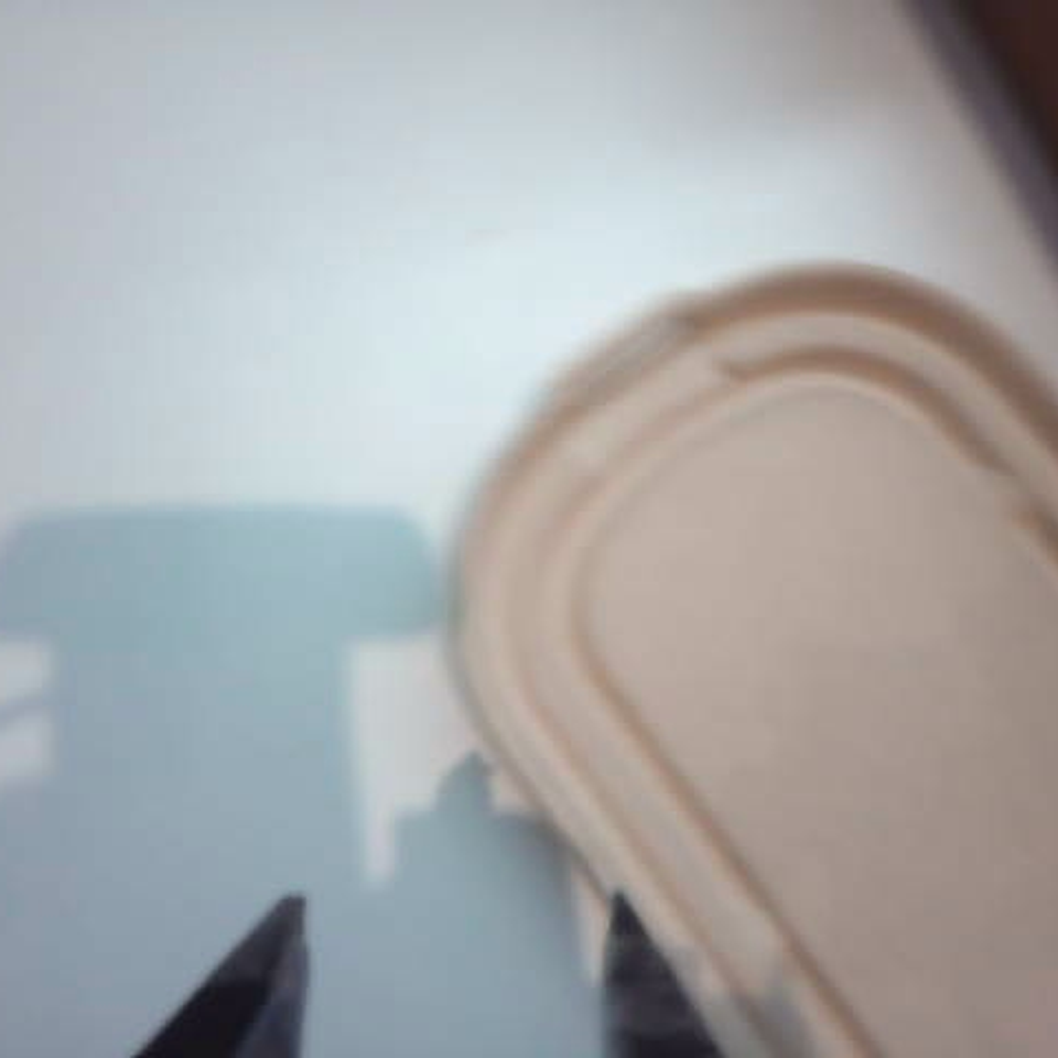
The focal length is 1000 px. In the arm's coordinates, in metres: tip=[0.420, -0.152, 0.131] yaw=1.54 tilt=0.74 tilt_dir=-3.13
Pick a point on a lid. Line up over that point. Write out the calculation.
Lid: pixel (847, 660)
Going straight down, the gripper lands at: (521, 855)
Error right in the image ~ 0.061 m
Error up in the image ~ 0.038 m
Image right, in the arm's axes = (cos(yaw), sin(yaw)) = (cos(1.54), sin(1.54)) = (0.031, 1.000)
Image up, in the arm's axes = (-sin(yaw), cos(yaw)) = (-1.000, 0.031)
Move = error right * image right + error up * image up = 0.061 * (0.031, 1.000) + 0.038 * (-1.000, 0.031) = (-0.036, 0.062) m
Goal = tip + move = (0.420, -0.152) + (-0.036, 0.062) = (0.384, -0.090) m
Length of the move = sqrt((-0.036)**2 + 0.062**2) = 0.072 m
Lined up before moving (within 0.02 m)? 0.072 >= 0.02, so no
